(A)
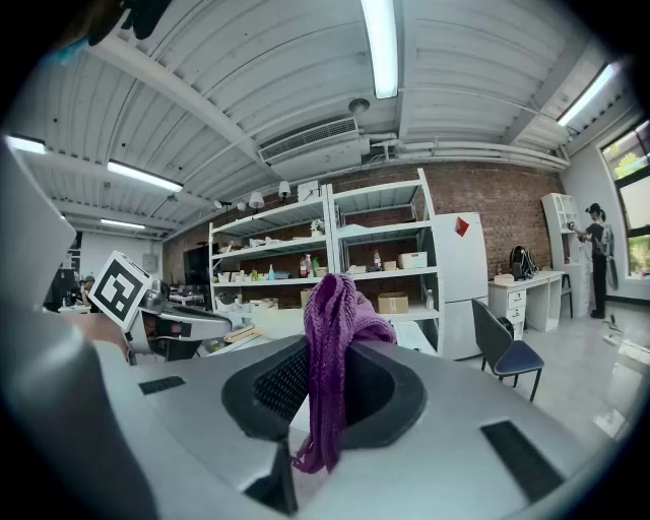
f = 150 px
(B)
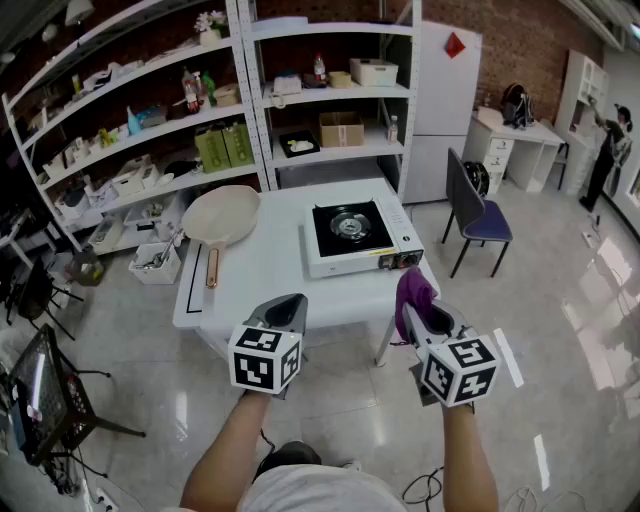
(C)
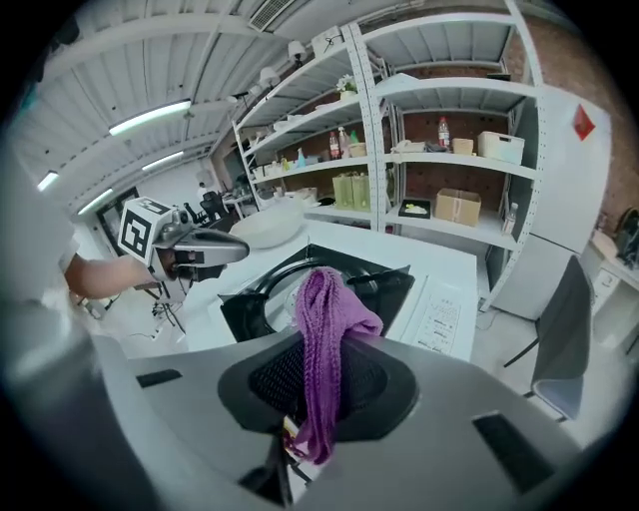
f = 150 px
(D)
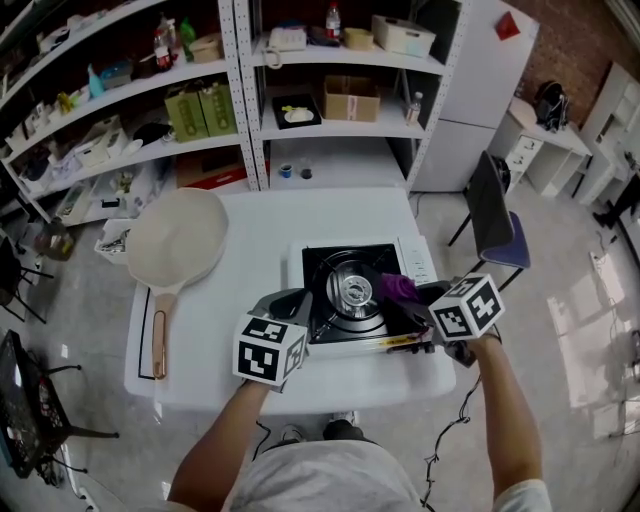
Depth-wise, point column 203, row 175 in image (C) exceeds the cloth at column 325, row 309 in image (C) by 435 cm.
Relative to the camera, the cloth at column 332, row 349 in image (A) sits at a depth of 9 cm.
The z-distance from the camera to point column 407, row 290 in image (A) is 183 cm.
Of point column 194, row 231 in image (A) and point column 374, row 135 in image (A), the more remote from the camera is point column 194, row 231 in image (A).
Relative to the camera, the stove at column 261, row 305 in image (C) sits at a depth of 20 cm.
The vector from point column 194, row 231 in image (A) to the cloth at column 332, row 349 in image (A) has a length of 496 cm.
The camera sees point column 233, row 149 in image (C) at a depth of 228 cm.
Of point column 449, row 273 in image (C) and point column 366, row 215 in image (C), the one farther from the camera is point column 366, row 215 in image (C).
